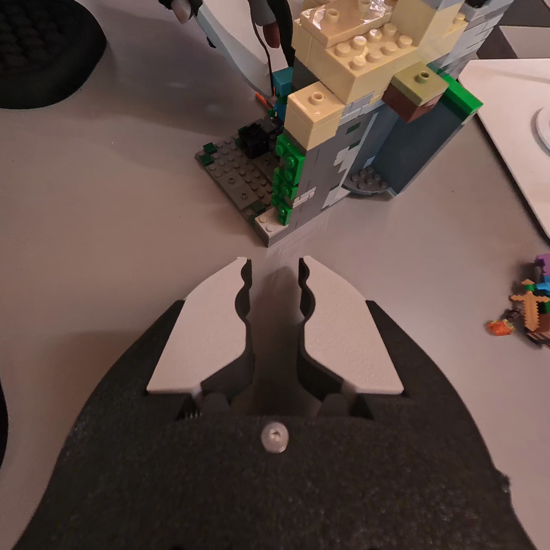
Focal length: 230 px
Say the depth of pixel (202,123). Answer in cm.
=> Roughly 19.5 centimetres
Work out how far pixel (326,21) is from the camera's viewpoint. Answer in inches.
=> Roughly 3.2 inches
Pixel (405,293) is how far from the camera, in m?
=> Roughly 0.158 metres
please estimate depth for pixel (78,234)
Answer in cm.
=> Roughly 15.6 centimetres
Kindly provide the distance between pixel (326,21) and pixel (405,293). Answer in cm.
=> Roughly 14.7 centimetres
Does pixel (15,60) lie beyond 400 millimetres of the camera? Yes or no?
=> No
